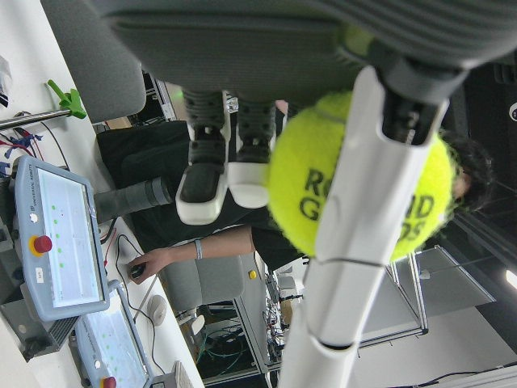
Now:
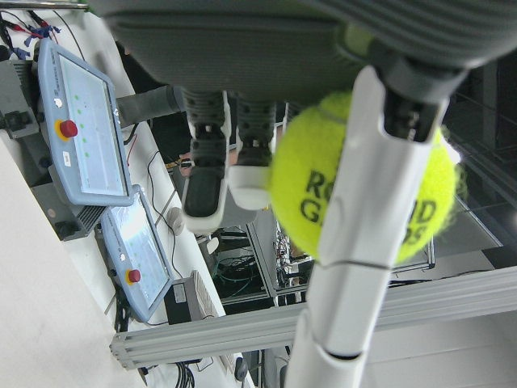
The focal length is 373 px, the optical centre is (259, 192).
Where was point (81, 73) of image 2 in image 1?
[59, 181]
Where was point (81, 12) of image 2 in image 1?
[64, 117]
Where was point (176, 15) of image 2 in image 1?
on the gripper
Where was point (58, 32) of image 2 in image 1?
[40, 139]
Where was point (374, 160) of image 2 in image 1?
moved
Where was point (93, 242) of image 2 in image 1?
[66, 351]
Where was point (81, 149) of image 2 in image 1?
[55, 260]
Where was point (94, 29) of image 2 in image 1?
[76, 129]
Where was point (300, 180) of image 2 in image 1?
moved
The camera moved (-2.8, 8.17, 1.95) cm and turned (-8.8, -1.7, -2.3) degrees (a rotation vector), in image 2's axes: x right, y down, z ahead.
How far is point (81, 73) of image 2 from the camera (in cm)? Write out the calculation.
Match in image 1: (59, 181)
Lens distortion: small
Without the rotation = (59, 181) rotated by (8.8, 1.7, 2.3) degrees = (71, 116)
Parallax in y = 116 - 73 = 43 px
Pixels from centre = 116 - 192 = -76 px
Depth = (focal length * move down - pixels from centre * move ahead) / parallax = (373 * 8.17 - (-76) * 1.95) / 43 = (3047.41 - (-148.2)) / 43 = 3195.61 / 43 = 74.3 cm
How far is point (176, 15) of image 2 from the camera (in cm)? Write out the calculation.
Match in image 1: it moves with the camera, so can't triangulate
Estimated depth ~ 9.1 cm
